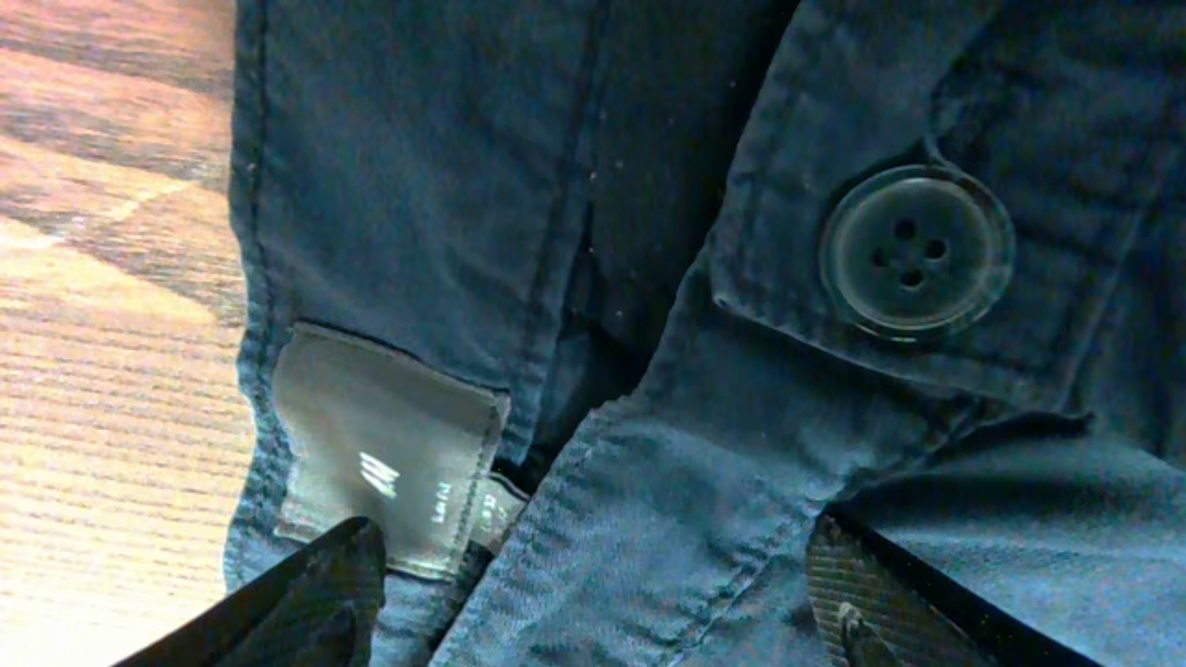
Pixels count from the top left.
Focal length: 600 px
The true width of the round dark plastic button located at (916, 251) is 2.2 cm.
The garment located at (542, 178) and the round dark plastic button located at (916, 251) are 4.4 cm apart.
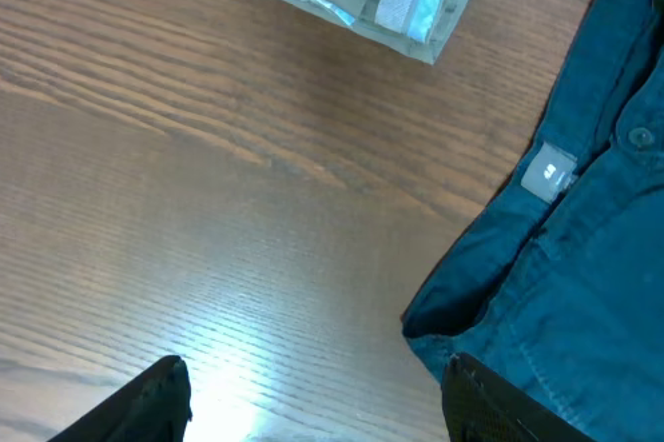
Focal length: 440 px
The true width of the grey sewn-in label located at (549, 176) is 3.5 cm.
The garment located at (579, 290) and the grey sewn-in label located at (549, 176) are 9.1 cm apart.
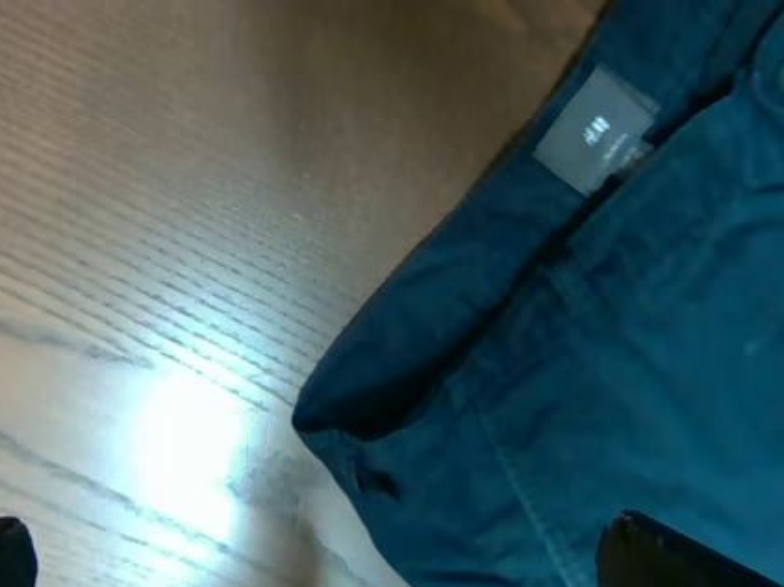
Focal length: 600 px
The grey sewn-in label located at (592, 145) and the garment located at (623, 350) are 8.7 cm apart.
